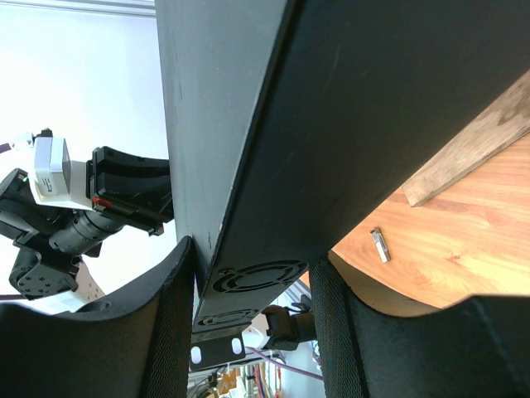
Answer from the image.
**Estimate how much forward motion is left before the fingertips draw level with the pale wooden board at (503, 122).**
16.9 centimetres or so.

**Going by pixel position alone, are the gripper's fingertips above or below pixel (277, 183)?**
The gripper's fingertips appear below pixel (277, 183) in the image.

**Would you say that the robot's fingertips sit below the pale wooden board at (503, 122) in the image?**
Yes.

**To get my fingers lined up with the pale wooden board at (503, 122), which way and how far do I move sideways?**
My estimate is 23.1 centimetres to the right.

